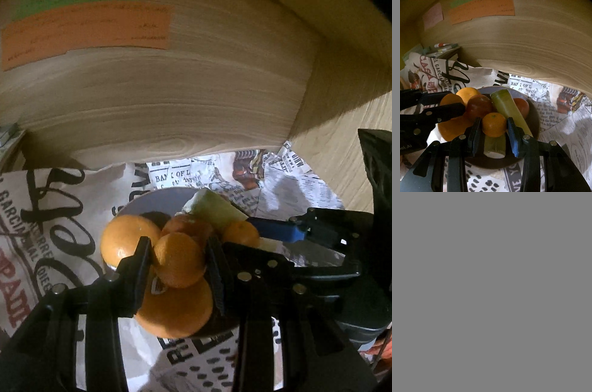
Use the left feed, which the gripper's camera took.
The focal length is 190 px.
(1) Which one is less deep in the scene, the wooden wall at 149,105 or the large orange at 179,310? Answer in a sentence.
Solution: For the wooden wall at 149,105 versus the large orange at 179,310, closer to the camera is the large orange.
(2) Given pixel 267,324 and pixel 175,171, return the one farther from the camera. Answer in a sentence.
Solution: Between pixel 267,324 and pixel 175,171, the more distant from the lens is pixel 175,171.
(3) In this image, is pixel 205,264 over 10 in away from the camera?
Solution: No
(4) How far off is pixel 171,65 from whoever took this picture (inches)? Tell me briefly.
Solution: The distance from the camera to pixel 171,65 is 7.4 in.
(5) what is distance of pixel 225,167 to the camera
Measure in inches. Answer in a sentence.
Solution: The estimated depth of pixel 225,167 from the camera is 13.6 in.
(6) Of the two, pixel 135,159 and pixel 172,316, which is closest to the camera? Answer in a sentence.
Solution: Of pixel 172,316 and pixel 135,159, the one nearer the lens is pixel 172,316.
